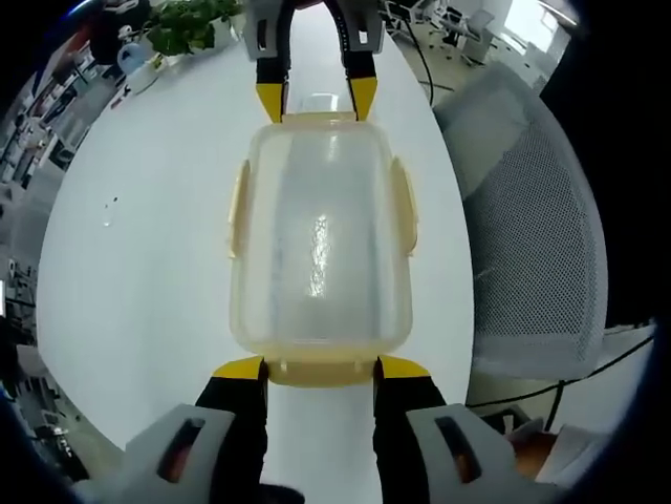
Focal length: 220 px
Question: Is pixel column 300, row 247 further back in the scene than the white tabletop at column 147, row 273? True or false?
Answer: false

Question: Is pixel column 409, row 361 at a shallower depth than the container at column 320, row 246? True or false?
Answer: true

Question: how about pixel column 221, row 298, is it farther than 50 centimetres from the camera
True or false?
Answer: false

